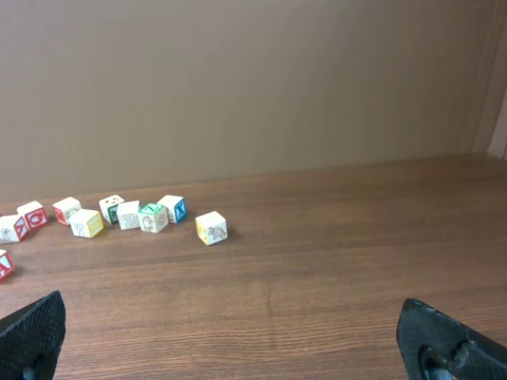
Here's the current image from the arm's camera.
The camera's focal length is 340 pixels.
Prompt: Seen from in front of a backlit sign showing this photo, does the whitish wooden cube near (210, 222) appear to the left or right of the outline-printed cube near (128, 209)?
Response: right

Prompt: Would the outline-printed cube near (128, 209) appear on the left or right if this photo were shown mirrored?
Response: right

